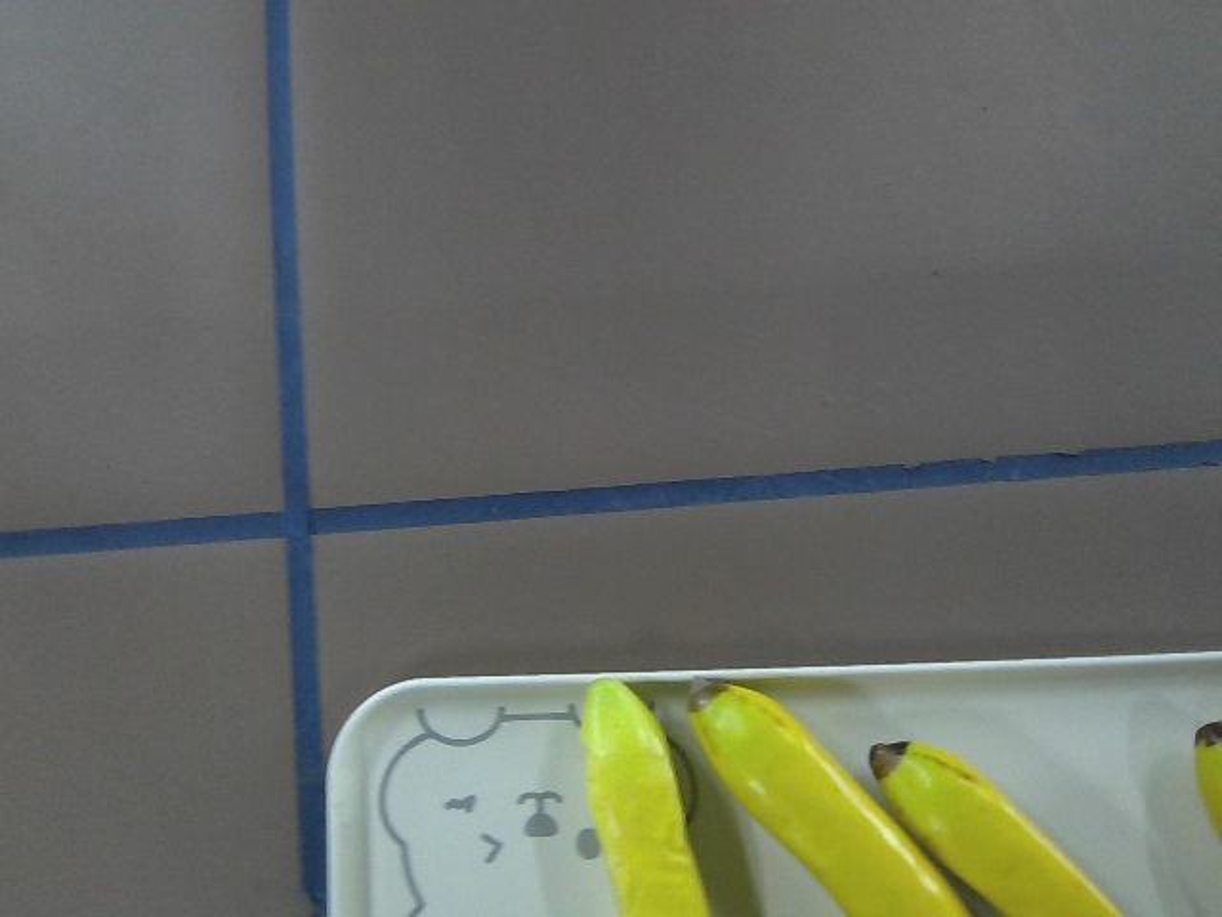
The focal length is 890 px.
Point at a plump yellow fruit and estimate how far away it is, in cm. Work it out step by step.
Position in the image: (631, 772)
Edge pixels: (592, 812), (679, 791)
Span in pixels = √((679 − 592)² + (812 − 791)²) = 89 px
True span ≈ 3.0 cm
Distance = focal length × true span ÷ span in pixels = 890 × 3.0 ÷ 89 = 30.0 cm
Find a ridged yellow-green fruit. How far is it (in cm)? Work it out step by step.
Position in the image: (774, 765)
Edge pixels: (785, 844), (852, 779)
Span in pixels = √((852 − 785)² + (844 − 779)²) = 93 px
True span ≈ 3.1 cm
Distance = focal length × true span ÷ span in pixels = 890 × 3.1 ÷ 93 = 29.7 cm
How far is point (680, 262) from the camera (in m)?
0.359
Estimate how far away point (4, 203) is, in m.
0.357
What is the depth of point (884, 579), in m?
0.338
